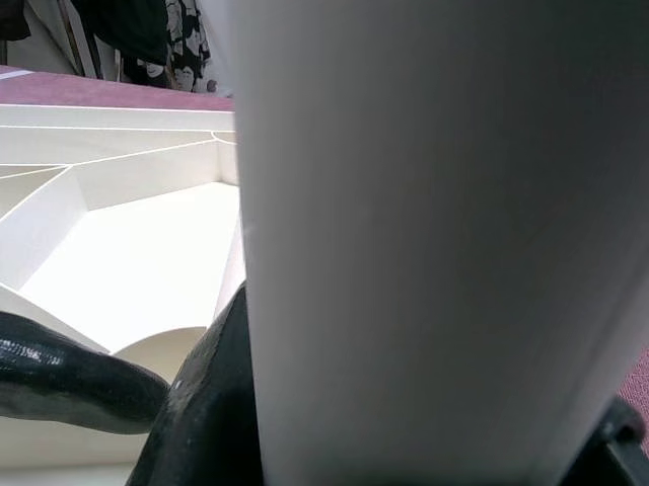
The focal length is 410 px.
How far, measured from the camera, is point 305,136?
4.4 centimetres

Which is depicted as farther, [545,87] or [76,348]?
[76,348]

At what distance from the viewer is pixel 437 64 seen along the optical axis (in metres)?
0.038

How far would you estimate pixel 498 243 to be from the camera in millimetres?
44

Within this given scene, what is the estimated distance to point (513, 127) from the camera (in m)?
0.039

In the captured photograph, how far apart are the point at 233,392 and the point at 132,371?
0.062 metres

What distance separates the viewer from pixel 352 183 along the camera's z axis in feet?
0.144

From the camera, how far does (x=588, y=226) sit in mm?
43

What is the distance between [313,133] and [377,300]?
2.1cm

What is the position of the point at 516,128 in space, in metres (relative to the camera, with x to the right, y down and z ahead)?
(0.018, -0.010, 0.040)

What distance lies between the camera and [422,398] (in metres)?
0.054

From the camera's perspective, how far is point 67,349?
0.099 m

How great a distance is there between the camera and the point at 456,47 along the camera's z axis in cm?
3.7

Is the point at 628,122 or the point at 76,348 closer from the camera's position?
the point at 628,122

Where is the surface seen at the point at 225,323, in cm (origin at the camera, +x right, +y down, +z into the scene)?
(-1.8, 1.5, 7.2)

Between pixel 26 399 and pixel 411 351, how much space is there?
9.5 cm

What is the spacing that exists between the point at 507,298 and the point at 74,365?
9.9 cm

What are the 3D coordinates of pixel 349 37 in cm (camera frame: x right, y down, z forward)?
(0.2, -1.9, 3.9)

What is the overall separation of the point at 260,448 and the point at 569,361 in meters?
0.045

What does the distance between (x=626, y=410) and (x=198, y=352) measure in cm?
7.0
